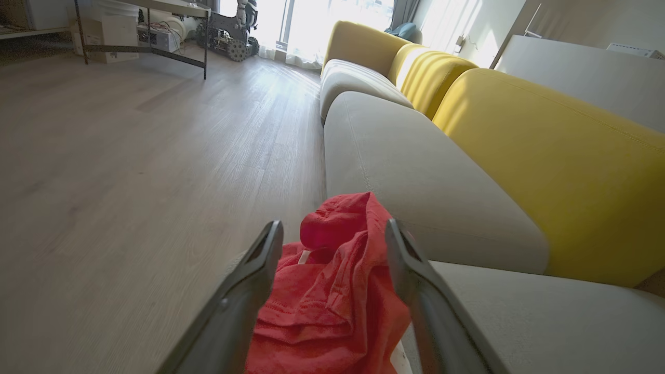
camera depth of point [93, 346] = 50.4cm
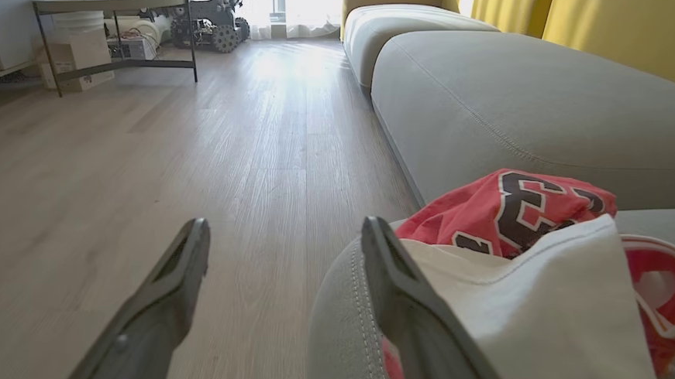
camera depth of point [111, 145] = 134.7cm
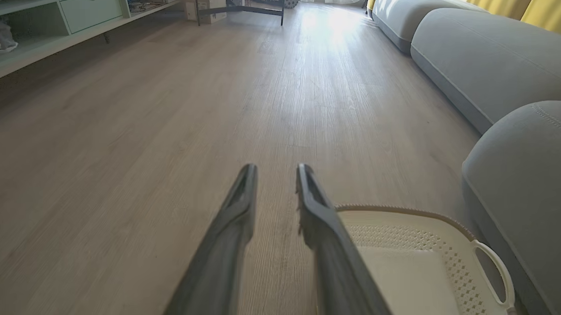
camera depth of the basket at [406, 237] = 51.0cm
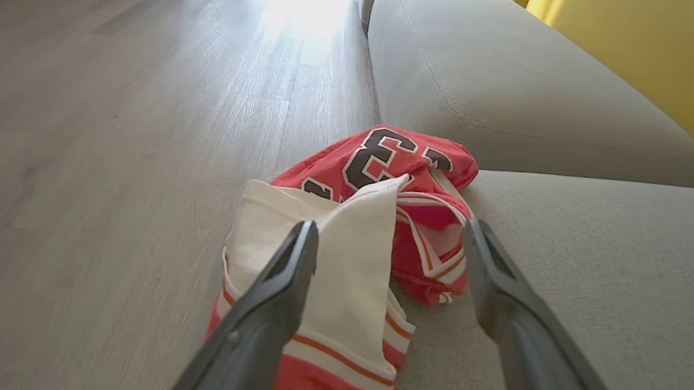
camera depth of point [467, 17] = 90.4cm
